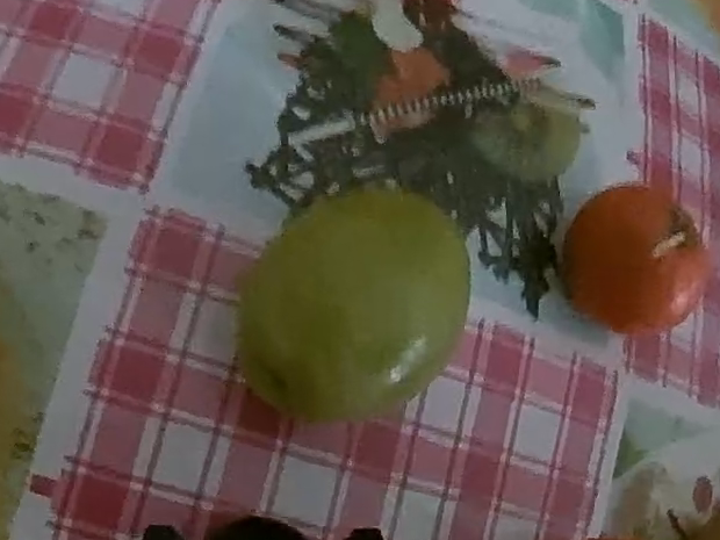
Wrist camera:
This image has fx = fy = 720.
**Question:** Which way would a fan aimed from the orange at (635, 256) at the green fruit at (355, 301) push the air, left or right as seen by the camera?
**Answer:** left

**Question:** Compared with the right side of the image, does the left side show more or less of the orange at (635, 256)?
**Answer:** less

